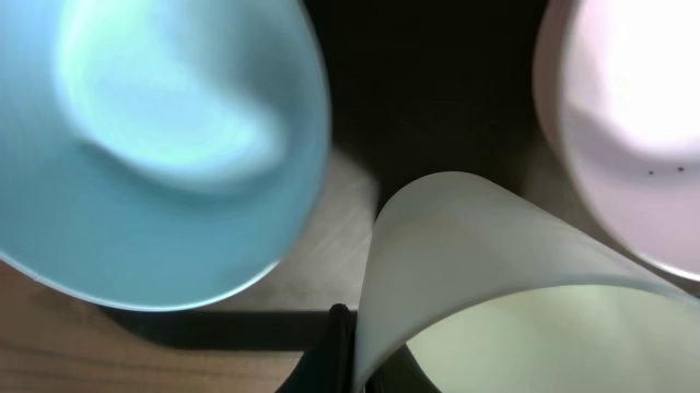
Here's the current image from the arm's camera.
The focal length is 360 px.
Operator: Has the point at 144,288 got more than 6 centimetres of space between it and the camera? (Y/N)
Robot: Y
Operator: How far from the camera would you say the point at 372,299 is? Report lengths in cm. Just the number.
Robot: 7.8
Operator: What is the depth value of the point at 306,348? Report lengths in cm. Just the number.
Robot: 17.4
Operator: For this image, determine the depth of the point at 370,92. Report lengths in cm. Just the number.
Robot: 12.6
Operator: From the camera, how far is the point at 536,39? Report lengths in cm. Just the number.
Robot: 11.6
